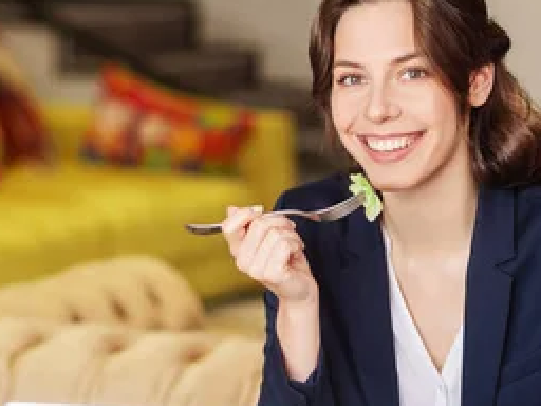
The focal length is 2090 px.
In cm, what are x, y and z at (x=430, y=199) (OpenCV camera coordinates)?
(18, 0, 232)

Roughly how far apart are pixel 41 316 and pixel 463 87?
1.54m

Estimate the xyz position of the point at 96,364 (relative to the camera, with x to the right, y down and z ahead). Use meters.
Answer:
(-0.26, 0.25, 3.17)

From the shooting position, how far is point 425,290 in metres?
2.33

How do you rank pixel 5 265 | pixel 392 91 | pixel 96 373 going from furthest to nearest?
pixel 5 265 > pixel 96 373 > pixel 392 91

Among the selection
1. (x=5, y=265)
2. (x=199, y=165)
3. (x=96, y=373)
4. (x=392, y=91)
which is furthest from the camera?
(x=199, y=165)

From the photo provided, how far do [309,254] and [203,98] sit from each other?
6.28 meters

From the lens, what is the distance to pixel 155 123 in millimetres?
7750

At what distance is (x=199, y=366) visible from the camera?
3100 millimetres

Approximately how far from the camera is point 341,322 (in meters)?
2.31

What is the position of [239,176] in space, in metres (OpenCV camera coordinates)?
(-0.11, -0.10, 7.81)

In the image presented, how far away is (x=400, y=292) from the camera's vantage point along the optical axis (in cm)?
233

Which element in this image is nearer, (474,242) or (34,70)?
(474,242)

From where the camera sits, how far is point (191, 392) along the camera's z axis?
3.05 meters

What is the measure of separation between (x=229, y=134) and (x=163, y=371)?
462 cm

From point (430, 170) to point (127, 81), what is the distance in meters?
5.58

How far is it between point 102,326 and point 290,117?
16.2 feet

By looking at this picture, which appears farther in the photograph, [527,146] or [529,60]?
[529,60]

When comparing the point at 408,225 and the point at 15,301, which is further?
the point at 15,301

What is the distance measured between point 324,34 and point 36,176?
17.6 feet

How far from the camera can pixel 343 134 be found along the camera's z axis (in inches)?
87.1

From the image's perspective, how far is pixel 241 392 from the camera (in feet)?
10.1

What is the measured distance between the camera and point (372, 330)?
2.30m
